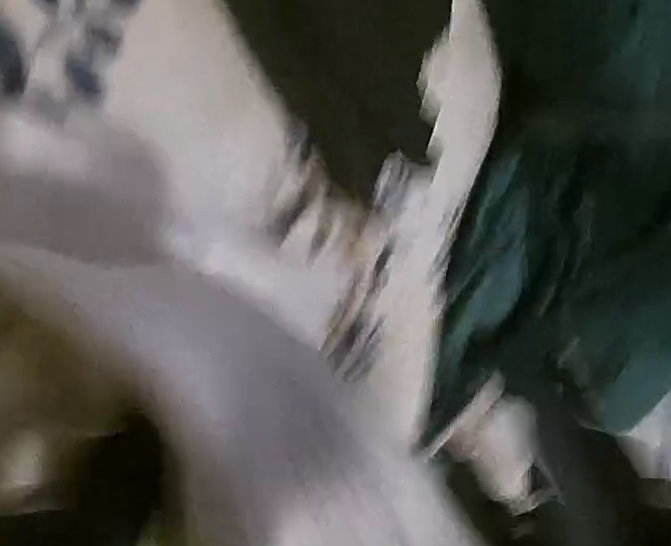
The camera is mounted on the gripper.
Question: Tell me how far into the scene the crumpled teal garment at x=630, y=136 sits, measured from the camera. [cm]
Answer: Roughly 56.3cm from the viewpoint.

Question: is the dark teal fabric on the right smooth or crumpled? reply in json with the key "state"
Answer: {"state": "crumpled"}

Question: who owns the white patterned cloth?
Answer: can't tell from the photo

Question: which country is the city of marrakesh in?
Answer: morocco

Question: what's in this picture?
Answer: it's a blurry close-up of fabric, with white cloth that has some dark bluish patterning next to a crumpled dark teal cloth.

Question: What's the as-the-crow-flies distance from the crumpled teal garment at x=630, y=136 to the spot at x=657, y=243 in cm?
Answer: Close to 20.1cm.

